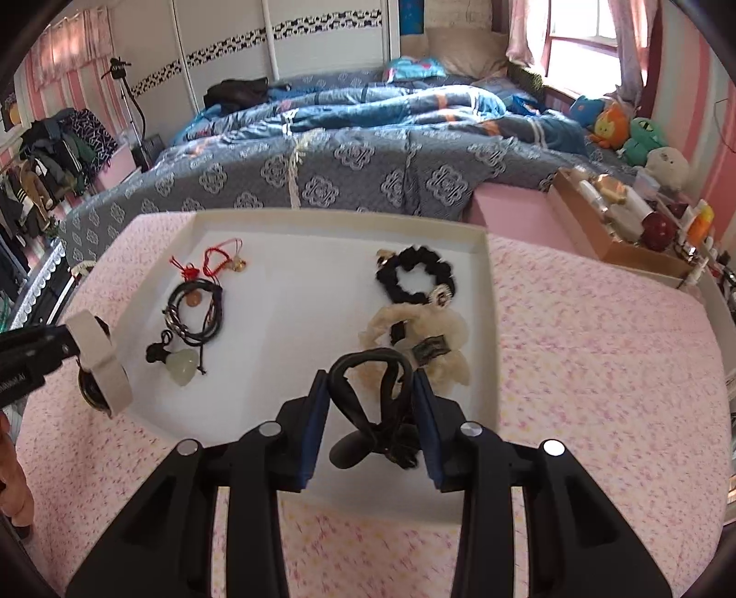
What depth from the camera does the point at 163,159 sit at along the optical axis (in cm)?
116.4

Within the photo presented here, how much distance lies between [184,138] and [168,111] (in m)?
1.499

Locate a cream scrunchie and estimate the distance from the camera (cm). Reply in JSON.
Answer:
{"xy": [428, 341], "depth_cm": 19.1}

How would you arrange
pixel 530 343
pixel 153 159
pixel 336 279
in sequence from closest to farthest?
pixel 530 343
pixel 336 279
pixel 153 159

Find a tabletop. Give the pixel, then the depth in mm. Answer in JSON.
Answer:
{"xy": [598, 368], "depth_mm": 185}

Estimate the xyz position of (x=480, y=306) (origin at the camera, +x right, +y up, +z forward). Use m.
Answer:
(0.091, -0.003, 0.220)

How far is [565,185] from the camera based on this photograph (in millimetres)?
419

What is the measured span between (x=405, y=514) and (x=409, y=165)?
564mm

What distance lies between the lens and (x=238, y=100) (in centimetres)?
146.0

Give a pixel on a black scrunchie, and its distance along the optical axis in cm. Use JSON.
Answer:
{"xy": [414, 276], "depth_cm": 25.0}

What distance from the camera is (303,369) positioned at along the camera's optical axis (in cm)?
20.3

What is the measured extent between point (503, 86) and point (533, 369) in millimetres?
2008

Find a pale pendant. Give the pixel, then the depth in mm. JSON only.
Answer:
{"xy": [182, 366], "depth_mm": 202}

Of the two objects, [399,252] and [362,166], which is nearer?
[399,252]

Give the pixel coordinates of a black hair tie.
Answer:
(368,396)

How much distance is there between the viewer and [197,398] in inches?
7.40

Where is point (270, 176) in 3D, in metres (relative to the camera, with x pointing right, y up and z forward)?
(-0.219, 0.279, 0.560)

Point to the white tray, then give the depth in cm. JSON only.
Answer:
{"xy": [488, 322], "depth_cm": 19.6}

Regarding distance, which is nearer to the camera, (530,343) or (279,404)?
(279,404)

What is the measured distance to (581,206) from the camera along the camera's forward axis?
1.231 feet

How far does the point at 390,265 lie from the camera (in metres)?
0.238

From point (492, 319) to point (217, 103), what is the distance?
7.584 feet

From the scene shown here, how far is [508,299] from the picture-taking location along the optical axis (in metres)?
0.235
